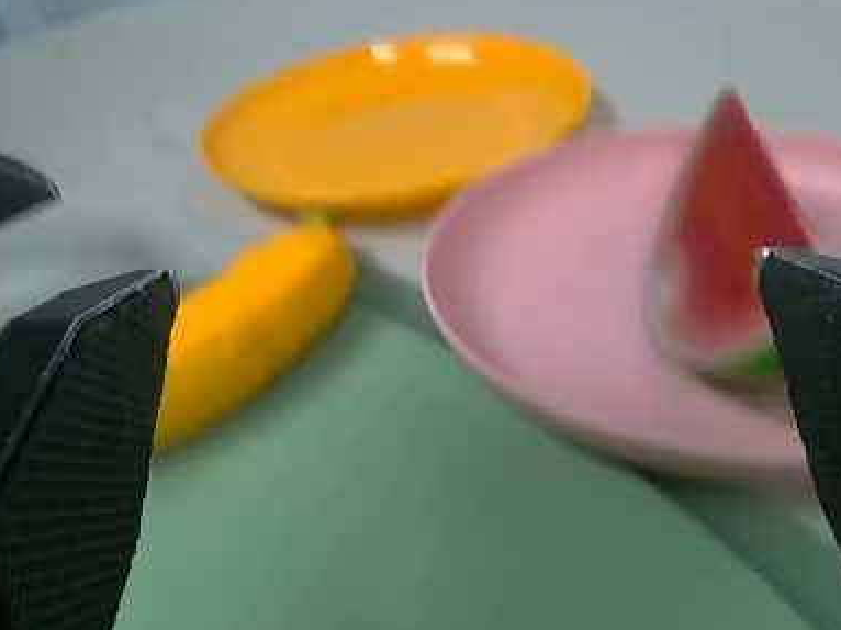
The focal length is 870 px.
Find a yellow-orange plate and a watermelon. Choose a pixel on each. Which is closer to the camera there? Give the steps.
Yellow-orange plate: pixel (376, 130), depth ≈ 45.0 cm
Watermelon: pixel (732, 207), depth ≈ 26.1 cm
Comparison: 26.1 < 45.0
Closer: watermelon
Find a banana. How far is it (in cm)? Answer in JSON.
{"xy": [249, 323], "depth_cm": 26.8}
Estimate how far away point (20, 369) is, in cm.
7.0
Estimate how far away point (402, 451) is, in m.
0.249
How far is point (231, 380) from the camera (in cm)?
26.3
